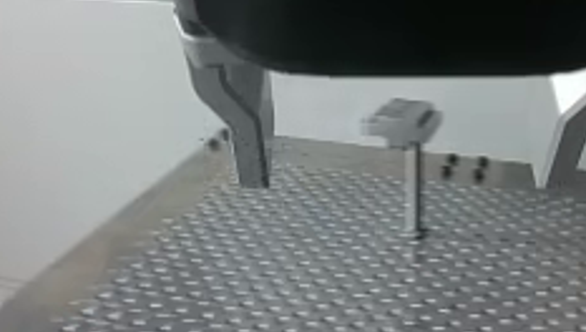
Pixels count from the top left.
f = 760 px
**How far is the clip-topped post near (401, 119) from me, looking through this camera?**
That's 52.3 centimetres.

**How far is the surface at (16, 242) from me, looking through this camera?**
That's 174.6 centimetres.

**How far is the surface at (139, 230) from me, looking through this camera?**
That's 63.5 centimetres.

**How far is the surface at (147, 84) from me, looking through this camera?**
That's 140.8 centimetres.

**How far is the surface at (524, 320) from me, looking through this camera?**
That's 49.4 centimetres.

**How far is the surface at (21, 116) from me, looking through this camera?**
That's 156.8 centimetres.

